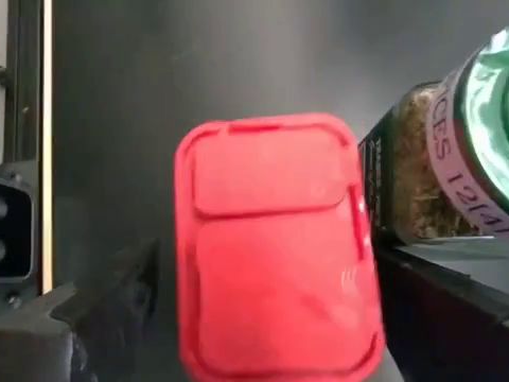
What is the current distance between the fingertips and the red lid at (281, 312) (centimetres)? Answer in JSON.
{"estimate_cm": 3.3}
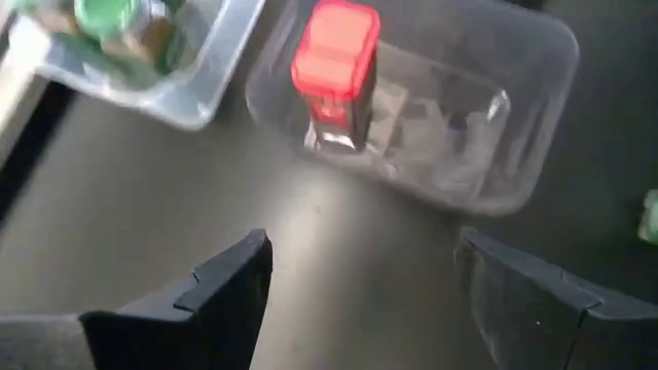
What is the current distance between the fingertips and the green lid at (104, 15) (centimetres)? Answer in JSON.
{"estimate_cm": 22.3}
